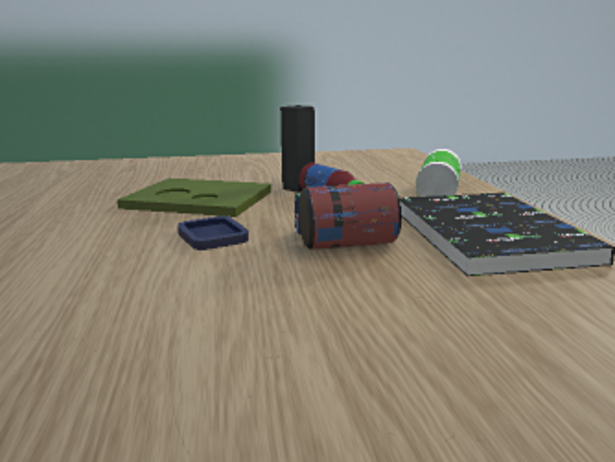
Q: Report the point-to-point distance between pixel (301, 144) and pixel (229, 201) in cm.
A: 17
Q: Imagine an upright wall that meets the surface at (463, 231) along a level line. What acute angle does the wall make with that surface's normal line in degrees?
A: 0
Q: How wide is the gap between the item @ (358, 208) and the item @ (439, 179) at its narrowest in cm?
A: 16
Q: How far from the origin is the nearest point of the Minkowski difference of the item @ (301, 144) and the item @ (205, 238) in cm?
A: 20
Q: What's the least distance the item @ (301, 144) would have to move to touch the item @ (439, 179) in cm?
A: 18
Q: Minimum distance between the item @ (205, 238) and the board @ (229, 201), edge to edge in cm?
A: 4
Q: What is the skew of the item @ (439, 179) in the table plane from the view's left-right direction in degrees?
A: 73
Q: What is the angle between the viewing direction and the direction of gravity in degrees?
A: 72
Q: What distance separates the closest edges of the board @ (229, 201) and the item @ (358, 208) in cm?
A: 14
